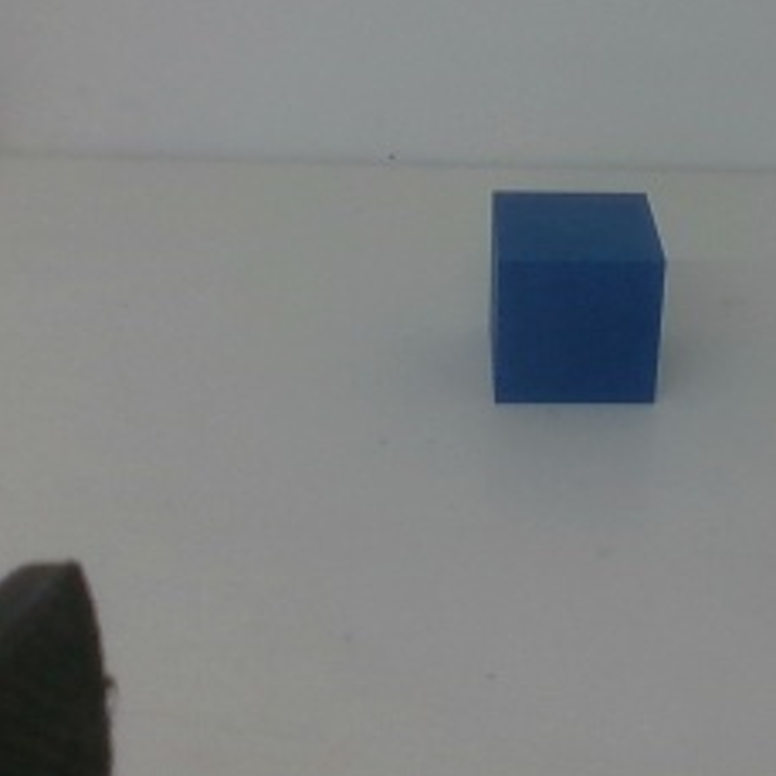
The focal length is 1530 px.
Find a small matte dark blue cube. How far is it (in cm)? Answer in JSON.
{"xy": [577, 249], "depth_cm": 47.4}
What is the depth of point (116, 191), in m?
0.628
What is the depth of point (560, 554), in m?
0.421
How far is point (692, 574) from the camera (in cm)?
41.5
